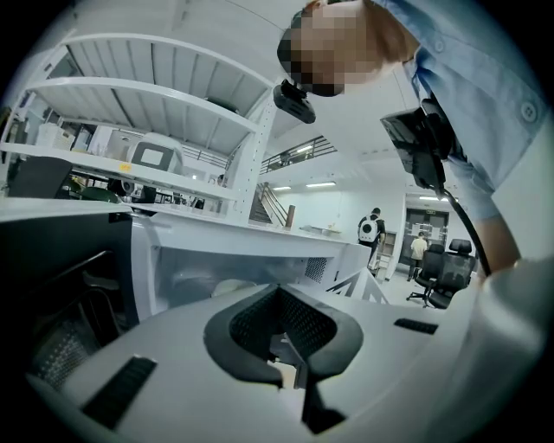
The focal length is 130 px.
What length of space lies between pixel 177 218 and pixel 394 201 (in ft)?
13.78

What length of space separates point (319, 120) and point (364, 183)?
2.65 meters

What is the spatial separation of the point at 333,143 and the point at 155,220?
275.9 cm

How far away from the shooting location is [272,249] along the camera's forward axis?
0.16 m

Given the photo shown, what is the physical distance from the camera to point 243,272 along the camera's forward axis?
15.90 inches

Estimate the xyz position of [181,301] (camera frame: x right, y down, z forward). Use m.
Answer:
(-0.209, 0.177, 0.223)

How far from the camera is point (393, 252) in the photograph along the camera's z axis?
256.8 cm

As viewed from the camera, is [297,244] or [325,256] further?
[325,256]

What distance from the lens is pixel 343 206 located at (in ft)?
12.69

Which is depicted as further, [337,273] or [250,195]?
[250,195]

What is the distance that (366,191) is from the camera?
336.1 cm

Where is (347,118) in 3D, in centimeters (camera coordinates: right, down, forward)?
(117.3, -171.4, 168.5)

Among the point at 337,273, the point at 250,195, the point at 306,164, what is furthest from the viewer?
the point at 306,164

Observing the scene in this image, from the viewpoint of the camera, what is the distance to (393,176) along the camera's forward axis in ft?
9.22

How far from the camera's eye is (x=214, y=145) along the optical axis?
94.5 cm

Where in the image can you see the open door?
[61, 285]

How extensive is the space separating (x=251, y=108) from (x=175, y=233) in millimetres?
1290

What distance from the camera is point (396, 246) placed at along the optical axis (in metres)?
2.57
